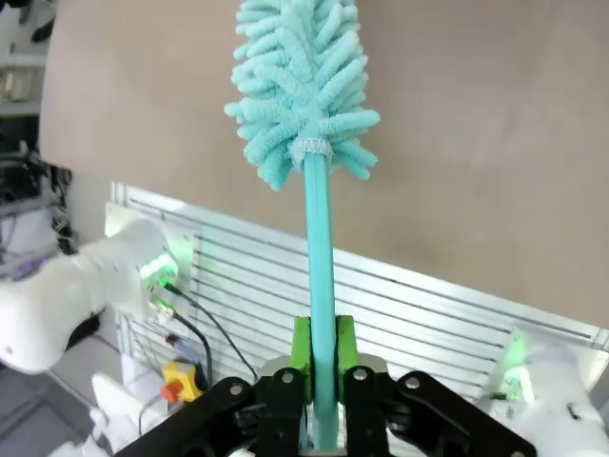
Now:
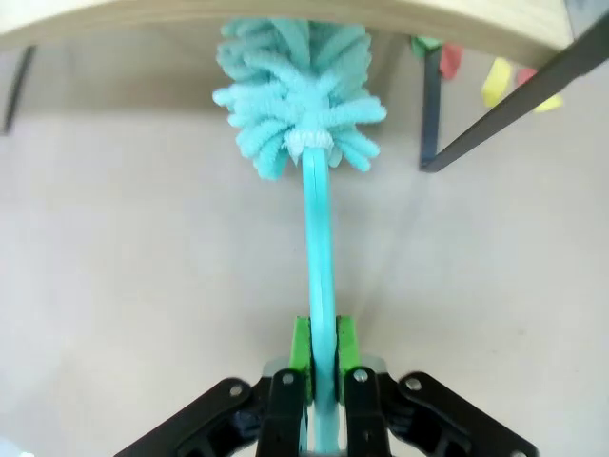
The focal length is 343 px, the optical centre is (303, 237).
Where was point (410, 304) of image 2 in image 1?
[567, 40]
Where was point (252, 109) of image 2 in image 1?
moved
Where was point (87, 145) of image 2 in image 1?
out of view
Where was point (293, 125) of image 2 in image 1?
moved
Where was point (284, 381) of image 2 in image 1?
on the gripper
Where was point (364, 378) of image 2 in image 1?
on the gripper
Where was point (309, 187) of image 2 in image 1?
moved
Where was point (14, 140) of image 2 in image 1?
out of view
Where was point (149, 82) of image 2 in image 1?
out of view
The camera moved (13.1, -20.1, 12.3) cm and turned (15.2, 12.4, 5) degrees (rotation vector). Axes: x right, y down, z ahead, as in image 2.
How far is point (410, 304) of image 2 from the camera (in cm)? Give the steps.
In image 1: (567, 40)
Lens distortion: too large to triangulate
Depth by eye ≈ 22.4 cm
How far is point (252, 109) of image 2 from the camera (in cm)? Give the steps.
In image 1: it moved, so can't triangulate
Depth by eye ≈ 12.6 cm
